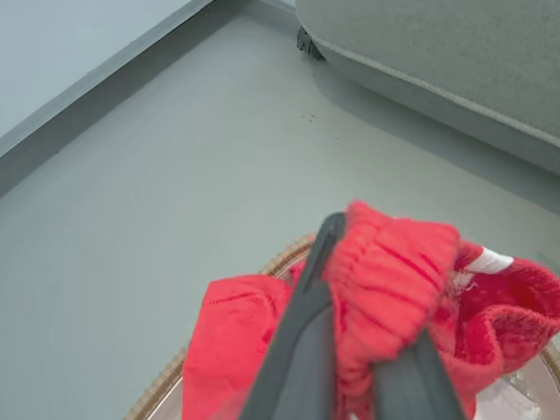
lens-to-spot at pixel (269,170) distance:
56.8 cm
lens-to-spot at pixel (459,170) distance:
51.0 cm
the spot at pixel (40,306) / the spot at pixel (10,262) distance:
8.6 cm
the spot at pixel (149,268) camera distance:
52.6 cm
camera range to the spot at pixel (275,213):
53.1 cm
the spot at pixel (440,153) z-depth:
52.8 cm
